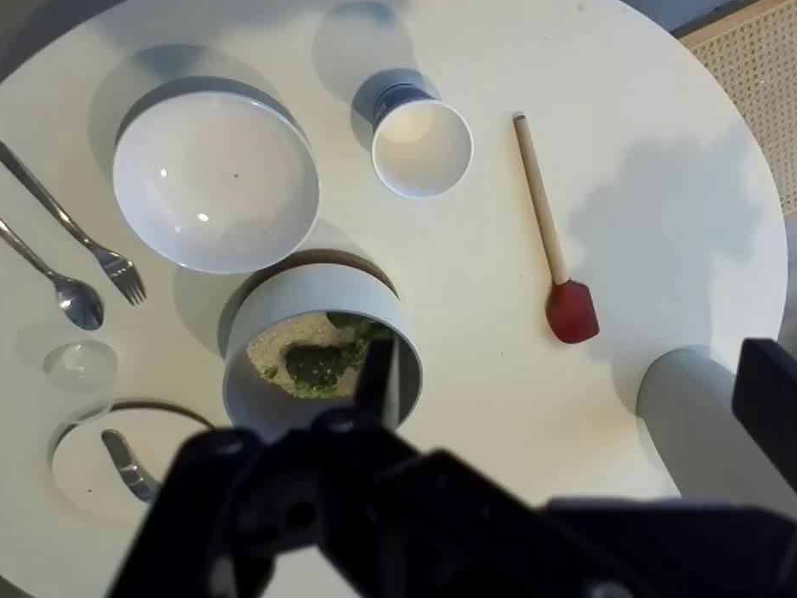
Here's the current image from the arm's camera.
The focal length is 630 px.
Which way do you tap the cup @ (421,148), left or right in this view, to close the gap between it and the silver spoon @ (78,299)? Left.
Which edge should a side-to-side scan start from, right or left, if the silver spoon @ (78,299) is meant to come ahead of the cup @ (421,148)? Left.
Measuring in pixels up from the bottom edge of the photo, is the silver fork @ (120,268) at a lesser height than the cup @ (421,148)? Yes.
